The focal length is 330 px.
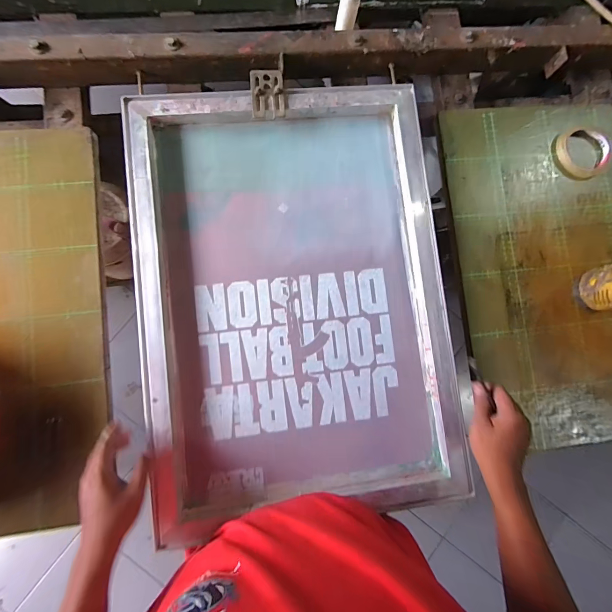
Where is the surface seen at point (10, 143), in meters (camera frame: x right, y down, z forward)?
(-0.454, -0.249, 0.513)

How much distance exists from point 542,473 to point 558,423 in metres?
1.42

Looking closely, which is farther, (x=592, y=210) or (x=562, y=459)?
(x=562, y=459)

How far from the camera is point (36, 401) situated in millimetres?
477

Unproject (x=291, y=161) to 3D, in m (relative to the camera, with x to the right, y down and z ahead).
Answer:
(-0.024, -0.237, 0.547)

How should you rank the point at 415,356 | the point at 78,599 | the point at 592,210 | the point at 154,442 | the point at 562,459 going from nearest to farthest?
the point at 78,599 → the point at 154,442 → the point at 415,356 → the point at 592,210 → the point at 562,459

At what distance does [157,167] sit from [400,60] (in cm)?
44.3

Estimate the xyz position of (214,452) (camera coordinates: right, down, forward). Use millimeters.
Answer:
(-138, 220, 501)

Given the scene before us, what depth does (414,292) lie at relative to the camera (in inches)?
21.70

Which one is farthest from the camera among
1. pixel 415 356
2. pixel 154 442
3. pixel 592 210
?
pixel 592 210

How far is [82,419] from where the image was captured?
0.48 meters

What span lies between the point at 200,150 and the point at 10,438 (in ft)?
1.63

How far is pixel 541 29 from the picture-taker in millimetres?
568

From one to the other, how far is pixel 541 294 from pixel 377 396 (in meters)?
0.33

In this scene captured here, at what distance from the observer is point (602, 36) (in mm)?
581

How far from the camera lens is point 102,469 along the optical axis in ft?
1.39

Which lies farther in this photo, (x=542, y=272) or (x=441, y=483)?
(x=542, y=272)

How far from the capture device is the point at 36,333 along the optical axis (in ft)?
1.62

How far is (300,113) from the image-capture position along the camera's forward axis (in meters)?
0.54

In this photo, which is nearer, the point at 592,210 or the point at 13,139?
the point at 13,139

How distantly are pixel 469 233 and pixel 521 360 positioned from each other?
230mm

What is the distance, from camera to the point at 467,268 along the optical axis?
22.23 inches

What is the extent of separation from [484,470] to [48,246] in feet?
2.27
